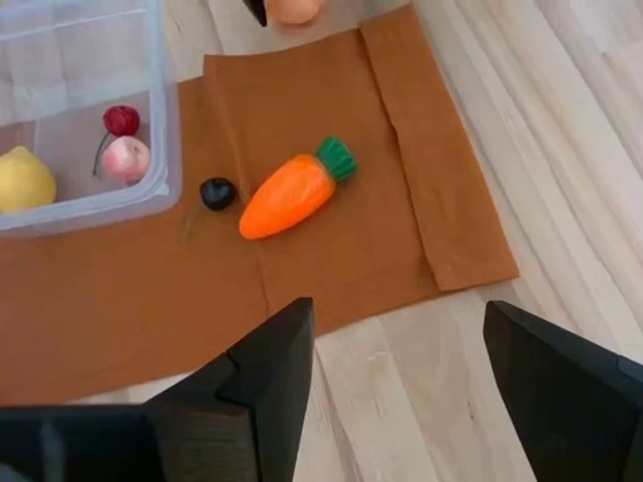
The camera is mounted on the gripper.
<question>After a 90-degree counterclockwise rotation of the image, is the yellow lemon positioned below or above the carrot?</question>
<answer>below</answer>
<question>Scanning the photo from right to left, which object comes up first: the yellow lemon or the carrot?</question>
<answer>the carrot</answer>
